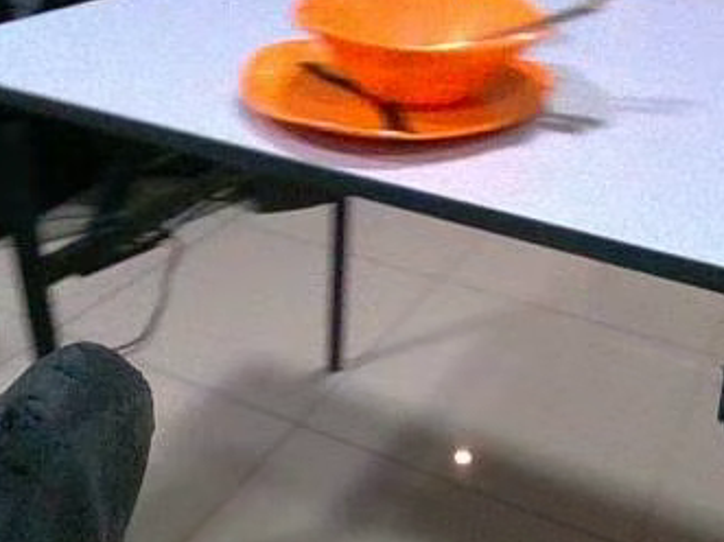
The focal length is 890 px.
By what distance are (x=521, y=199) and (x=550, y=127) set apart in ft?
0.37

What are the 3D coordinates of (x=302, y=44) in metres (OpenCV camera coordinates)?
(-0.045, -0.169, 0.680)

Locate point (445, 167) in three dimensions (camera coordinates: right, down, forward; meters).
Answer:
(0.047, -0.059, 0.515)

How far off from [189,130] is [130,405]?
0.48 meters

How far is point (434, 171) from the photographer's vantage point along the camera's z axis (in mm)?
511

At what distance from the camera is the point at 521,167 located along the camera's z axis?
0.52m

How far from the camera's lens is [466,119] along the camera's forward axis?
0.57m

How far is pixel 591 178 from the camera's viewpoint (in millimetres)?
508

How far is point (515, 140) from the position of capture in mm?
553

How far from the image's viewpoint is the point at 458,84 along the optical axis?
0.57m

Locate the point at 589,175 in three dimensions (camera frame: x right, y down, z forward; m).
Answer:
(0.130, -0.054, 0.511)

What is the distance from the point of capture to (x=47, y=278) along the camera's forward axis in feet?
2.72

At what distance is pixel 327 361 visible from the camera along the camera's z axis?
1361 mm

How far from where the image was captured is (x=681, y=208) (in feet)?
1.56

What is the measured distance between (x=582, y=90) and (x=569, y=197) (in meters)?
0.18
